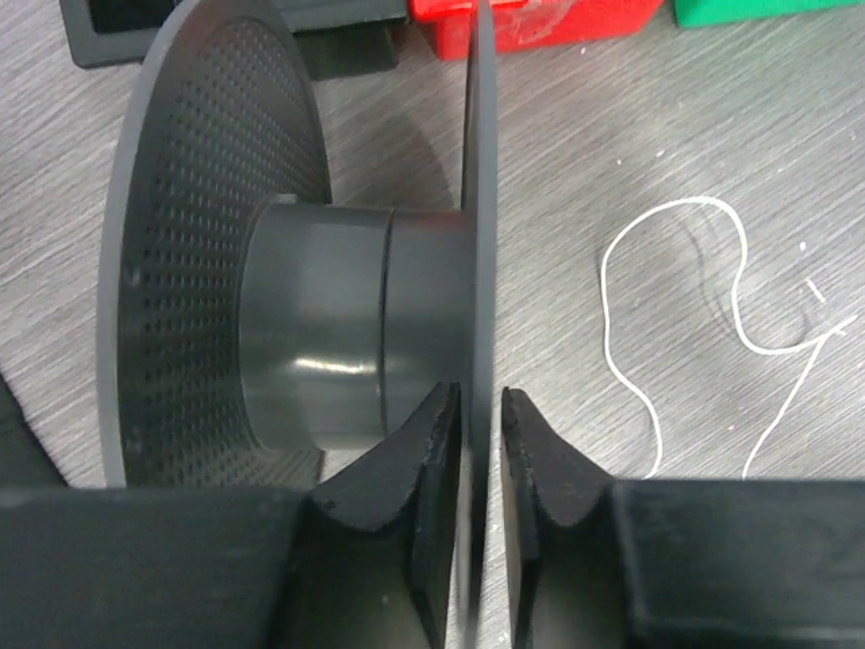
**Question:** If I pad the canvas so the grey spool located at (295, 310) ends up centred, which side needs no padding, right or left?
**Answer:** Right.

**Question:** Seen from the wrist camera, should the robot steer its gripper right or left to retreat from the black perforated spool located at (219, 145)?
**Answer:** Right.

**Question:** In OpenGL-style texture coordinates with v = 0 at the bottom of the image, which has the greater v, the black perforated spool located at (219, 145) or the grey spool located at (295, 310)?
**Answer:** The black perforated spool.

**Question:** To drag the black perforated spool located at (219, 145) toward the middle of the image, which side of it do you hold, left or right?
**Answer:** Right.

